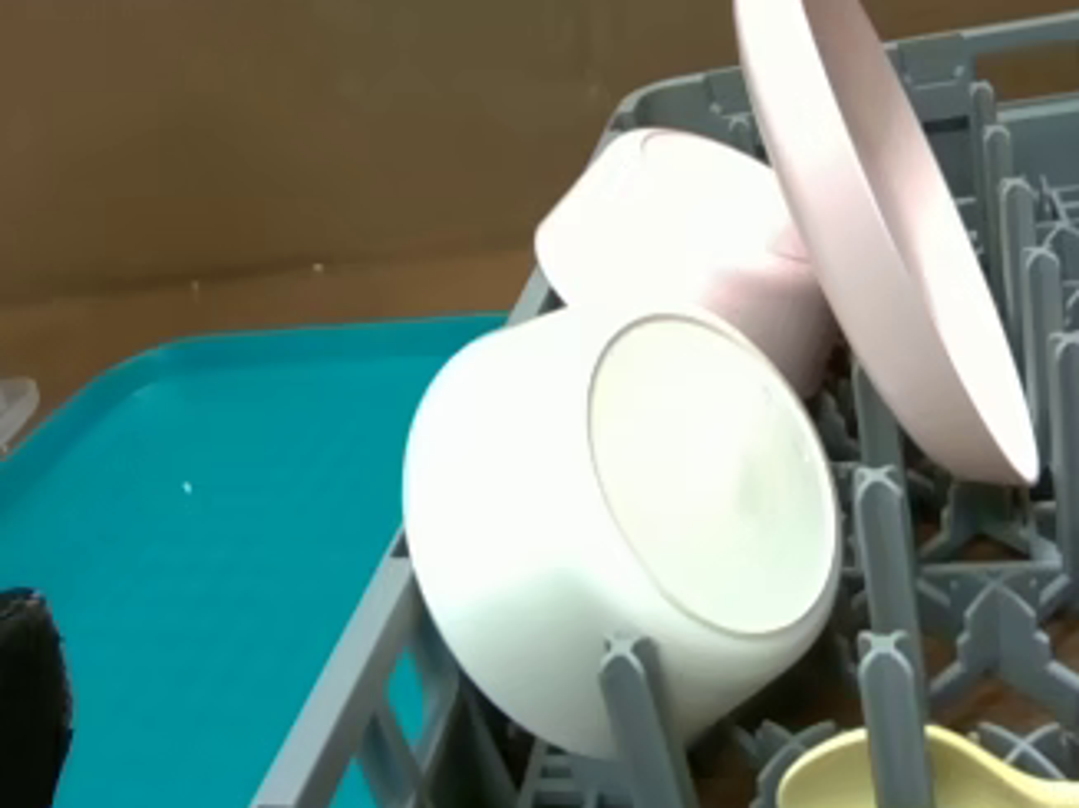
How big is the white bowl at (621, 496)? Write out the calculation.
True size ~ 9.9 cm
Edge pixels: (567, 311), (677, 733)
Size in pixels = sqrt((677 - 567)**2 + (733 - 311)**2) = 436 px
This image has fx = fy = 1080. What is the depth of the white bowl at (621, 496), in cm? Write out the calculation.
Distance = focal length * true size / size in pixels = 1080 * 9.9 / 436 = 24.5 cm
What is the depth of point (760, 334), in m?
0.34
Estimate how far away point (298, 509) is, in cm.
45.2
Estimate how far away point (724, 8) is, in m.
0.57
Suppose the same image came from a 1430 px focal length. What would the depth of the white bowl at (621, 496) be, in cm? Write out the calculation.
Distance = focal length * true size / size in pixels = 1430 * 9.9 / 436 = 32.5 cm
